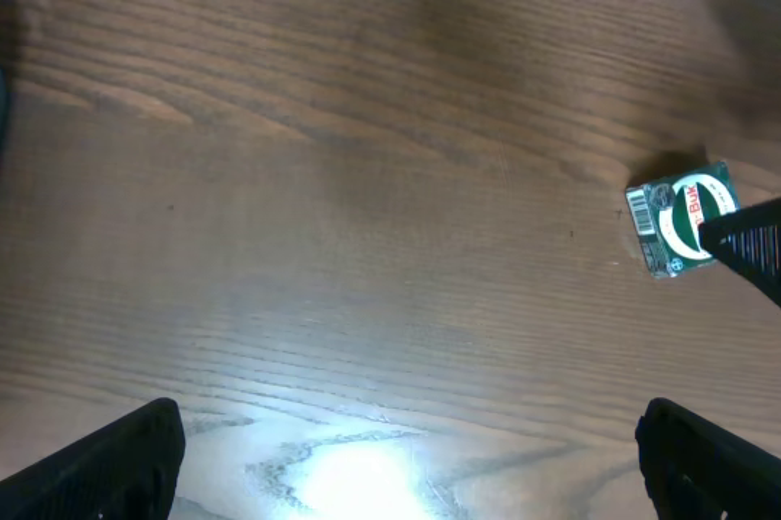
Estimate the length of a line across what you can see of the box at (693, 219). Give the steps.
Actual span ~ 6.8 cm
Endpoints: (638, 236), (737, 206)
Apparent span = sqrt((737 - 638)**2 + (236 - 206)**2) = 103 px
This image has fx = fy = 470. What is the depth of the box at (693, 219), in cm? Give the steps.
Distance from the camera = focal length * actual span / apparent span = 470 * 6.8 / 103 = 31.0 cm
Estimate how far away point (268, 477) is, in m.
0.30
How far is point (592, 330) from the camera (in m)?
0.33
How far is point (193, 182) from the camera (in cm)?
29.6
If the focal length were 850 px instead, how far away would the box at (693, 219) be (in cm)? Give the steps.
Distance from the camera = focal length * actual span / apparent span = 850 * 6.8 / 103 = 56.1 cm
